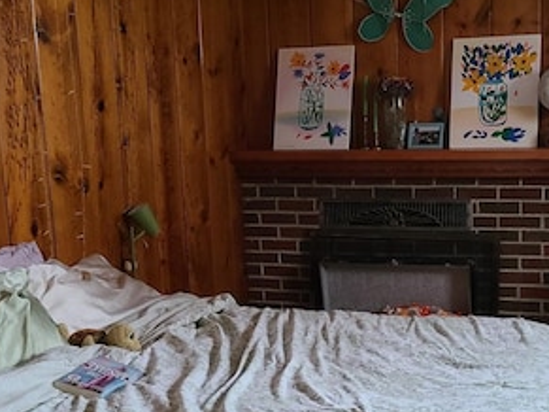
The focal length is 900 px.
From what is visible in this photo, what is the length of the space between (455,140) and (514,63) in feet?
1.39

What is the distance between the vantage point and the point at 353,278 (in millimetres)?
4288

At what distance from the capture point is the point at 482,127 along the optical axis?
403 cm

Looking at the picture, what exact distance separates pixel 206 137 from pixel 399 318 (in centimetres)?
161

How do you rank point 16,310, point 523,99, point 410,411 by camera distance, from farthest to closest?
1. point 523,99
2. point 16,310
3. point 410,411

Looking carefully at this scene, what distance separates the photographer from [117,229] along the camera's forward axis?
3.68 metres

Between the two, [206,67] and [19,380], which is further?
[206,67]

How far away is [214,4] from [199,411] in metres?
2.54

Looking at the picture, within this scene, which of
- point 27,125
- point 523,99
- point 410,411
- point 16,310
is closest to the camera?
point 410,411

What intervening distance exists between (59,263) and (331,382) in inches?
47.0

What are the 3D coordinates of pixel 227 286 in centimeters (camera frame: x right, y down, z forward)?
(-23, 40, 447)

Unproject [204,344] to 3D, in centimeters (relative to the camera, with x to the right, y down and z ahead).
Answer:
(-22, 44, 290)

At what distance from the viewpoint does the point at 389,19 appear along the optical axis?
14.0 ft

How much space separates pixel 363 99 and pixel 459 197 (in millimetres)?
651

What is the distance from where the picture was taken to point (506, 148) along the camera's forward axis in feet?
12.9

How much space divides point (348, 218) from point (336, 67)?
712mm

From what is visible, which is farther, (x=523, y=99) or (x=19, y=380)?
(x=523, y=99)

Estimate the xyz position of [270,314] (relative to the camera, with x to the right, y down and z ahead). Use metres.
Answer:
(-0.01, 0.38, 3.16)

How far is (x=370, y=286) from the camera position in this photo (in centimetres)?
425

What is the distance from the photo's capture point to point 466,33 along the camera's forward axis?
4123mm

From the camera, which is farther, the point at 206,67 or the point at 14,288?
the point at 206,67

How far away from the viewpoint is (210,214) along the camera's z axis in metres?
4.30

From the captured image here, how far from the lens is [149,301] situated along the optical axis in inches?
129
